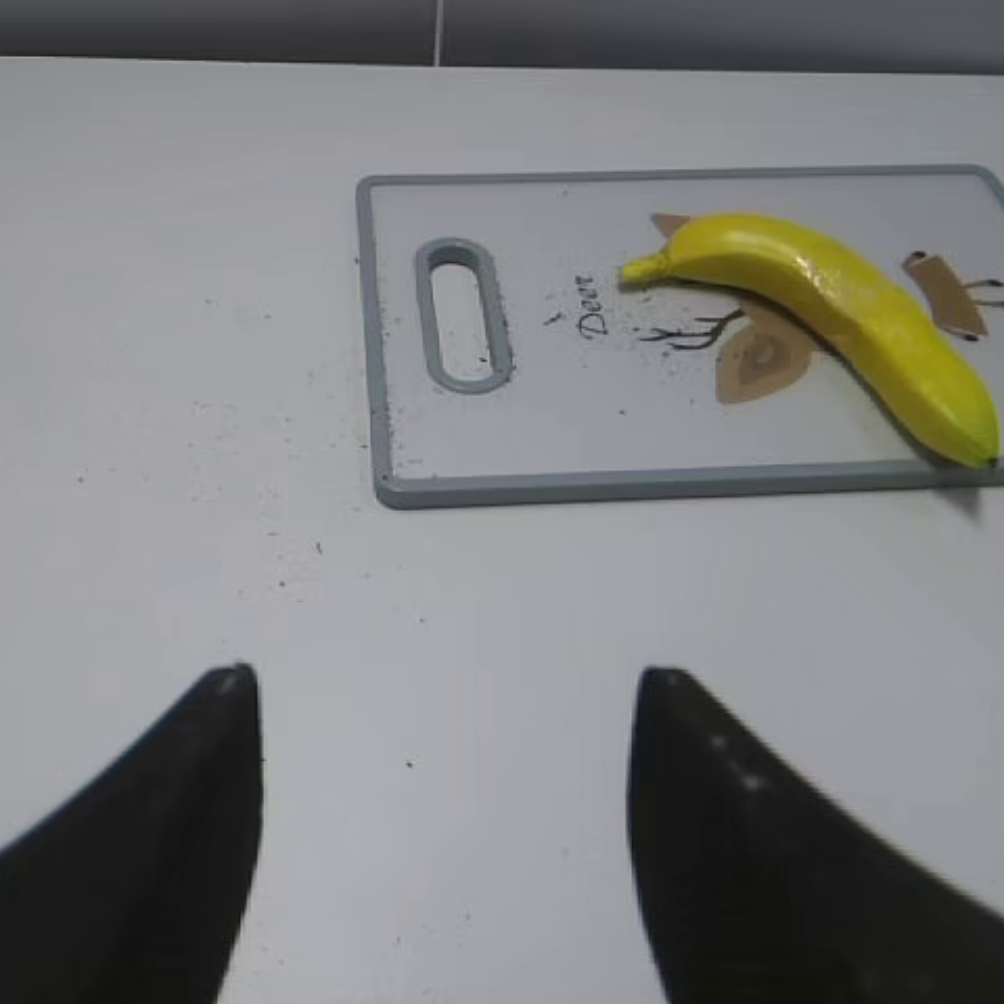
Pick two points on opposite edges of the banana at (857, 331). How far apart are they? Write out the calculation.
True size ≈ 16.7 cm
Opposite edges: (675, 232), (995, 406)
Apparent size = √((995 - 675)² + (406 - 232)²) = 364 px
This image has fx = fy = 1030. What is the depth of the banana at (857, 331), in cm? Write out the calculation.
Depth = focal length · true size / apparent size = 1030 · 16.7 / 364 = 47.3 cm
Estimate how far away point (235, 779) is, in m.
0.104
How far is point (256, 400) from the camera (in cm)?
46.1
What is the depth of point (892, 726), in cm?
37.1
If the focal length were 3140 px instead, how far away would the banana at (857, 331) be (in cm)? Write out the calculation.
Depth = focal length · true size / apparent size = 3140 · 16.7 / 364 = 144.1 cm
